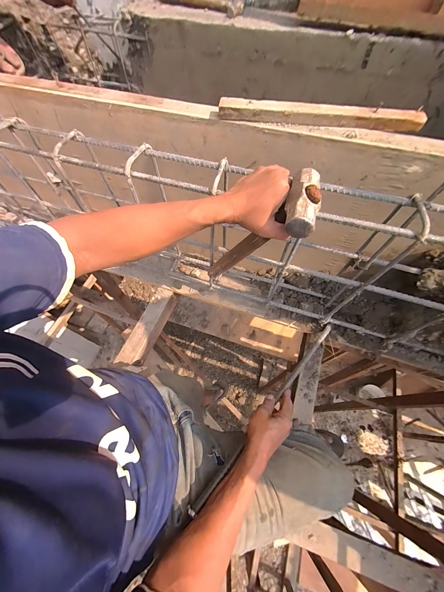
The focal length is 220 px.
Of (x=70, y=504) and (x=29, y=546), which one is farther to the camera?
(x=70, y=504)

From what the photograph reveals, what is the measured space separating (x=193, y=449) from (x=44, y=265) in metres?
0.40

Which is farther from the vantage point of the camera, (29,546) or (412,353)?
(412,353)

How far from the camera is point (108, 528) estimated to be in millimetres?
199

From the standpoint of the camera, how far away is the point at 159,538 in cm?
34.2

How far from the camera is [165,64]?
2.833ft

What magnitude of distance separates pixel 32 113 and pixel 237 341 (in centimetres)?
153.9

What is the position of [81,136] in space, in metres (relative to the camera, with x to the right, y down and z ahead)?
(-0.291, -0.331, 0.465)

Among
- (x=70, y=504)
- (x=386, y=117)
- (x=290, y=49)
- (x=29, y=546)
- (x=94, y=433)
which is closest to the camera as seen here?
(x=29, y=546)

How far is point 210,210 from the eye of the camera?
339mm

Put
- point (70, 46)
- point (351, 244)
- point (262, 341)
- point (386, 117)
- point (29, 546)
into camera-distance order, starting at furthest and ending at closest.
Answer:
point (262, 341), point (70, 46), point (351, 244), point (386, 117), point (29, 546)

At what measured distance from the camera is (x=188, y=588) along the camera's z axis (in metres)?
0.28

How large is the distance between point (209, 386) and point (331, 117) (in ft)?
4.03

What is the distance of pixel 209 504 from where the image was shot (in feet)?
1.15

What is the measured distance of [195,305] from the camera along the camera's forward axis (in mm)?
1862

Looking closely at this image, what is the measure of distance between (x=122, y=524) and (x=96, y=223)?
1.126 feet

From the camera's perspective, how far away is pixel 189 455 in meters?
0.42

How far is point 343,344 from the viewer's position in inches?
24.79

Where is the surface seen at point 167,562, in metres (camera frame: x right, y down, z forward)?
(-0.073, 0.358, 0.302)

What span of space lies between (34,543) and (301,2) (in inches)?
46.66

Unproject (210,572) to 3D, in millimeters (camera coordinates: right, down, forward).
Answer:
(-15, 359, 291)

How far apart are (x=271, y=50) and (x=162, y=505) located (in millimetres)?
1171

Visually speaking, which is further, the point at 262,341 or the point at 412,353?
the point at 262,341
